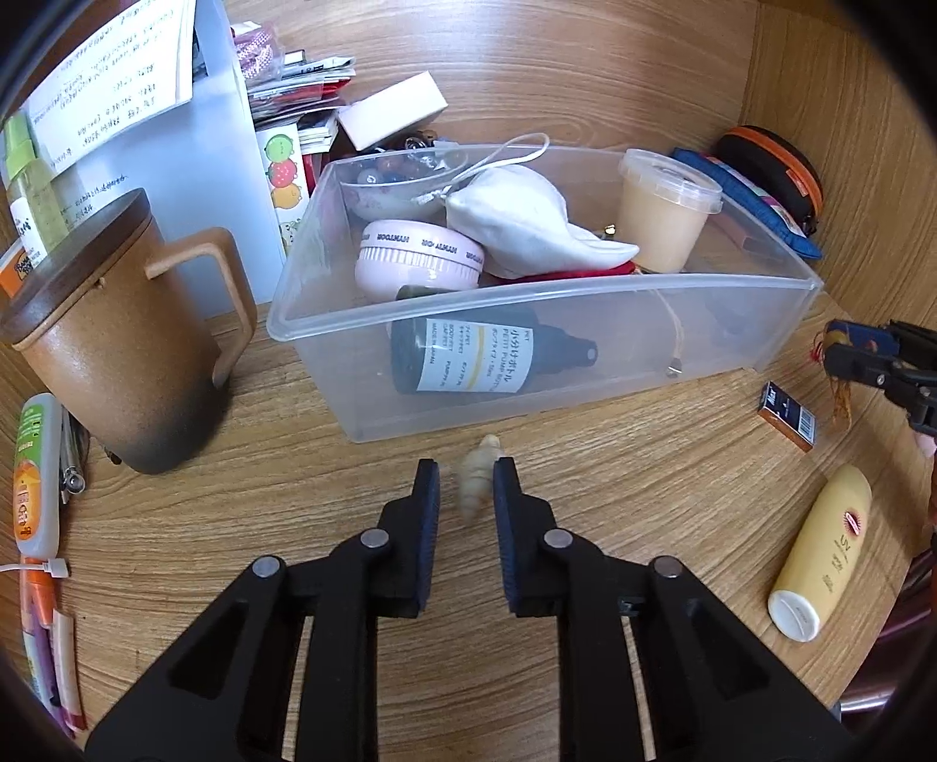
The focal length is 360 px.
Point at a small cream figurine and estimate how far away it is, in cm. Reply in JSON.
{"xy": [479, 478], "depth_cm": 13.7}
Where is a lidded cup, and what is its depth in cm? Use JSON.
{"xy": [665, 211], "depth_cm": 16.3}
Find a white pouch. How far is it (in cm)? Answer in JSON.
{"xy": [527, 223], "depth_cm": 13.7}
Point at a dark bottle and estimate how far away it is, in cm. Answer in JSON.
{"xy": [469, 358], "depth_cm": 11.9}
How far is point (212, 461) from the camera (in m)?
0.139
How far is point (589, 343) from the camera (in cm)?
12.6
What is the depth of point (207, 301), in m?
0.195
